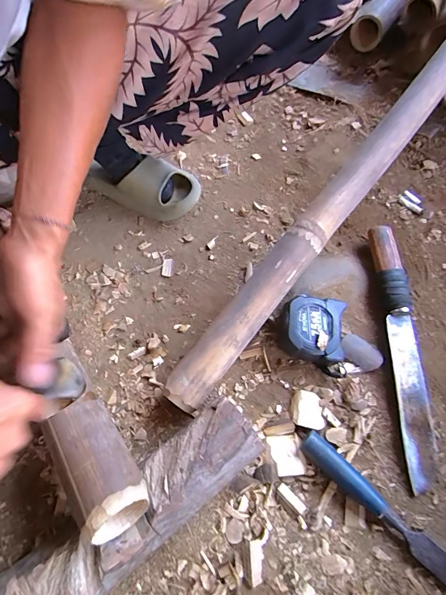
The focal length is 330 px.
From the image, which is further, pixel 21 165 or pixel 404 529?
pixel 404 529

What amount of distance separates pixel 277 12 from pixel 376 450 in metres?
0.48

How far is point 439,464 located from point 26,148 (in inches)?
20.75

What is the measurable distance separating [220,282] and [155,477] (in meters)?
0.27

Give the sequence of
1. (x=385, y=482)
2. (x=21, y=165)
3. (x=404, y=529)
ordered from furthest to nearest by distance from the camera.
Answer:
(x=385, y=482), (x=404, y=529), (x=21, y=165)

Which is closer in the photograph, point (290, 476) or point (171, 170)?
point (290, 476)

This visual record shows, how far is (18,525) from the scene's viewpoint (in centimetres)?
35.5

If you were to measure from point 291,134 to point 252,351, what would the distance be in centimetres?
45.5

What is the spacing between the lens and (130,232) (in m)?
0.54

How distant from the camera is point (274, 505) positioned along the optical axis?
36.0 cm

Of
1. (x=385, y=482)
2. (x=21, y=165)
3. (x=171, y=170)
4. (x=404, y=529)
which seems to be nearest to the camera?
(x=21, y=165)

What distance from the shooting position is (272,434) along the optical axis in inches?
15.55

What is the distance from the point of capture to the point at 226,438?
13.27 inches

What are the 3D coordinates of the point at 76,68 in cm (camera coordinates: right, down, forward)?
(-11.8, -18.5, 27.0)

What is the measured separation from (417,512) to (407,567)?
52 millimetres

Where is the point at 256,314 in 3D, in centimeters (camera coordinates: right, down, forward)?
(4.0, 2.0, 40.1)

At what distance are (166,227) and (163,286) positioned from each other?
11.3 centimetres

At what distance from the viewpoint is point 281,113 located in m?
0.69

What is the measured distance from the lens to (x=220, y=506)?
0.36m

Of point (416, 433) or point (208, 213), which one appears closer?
point (416, 433)

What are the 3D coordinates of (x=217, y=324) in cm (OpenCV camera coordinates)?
(-0.7, 3.3, 40.6)

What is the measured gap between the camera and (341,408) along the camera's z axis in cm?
41.3

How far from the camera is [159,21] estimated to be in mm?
339
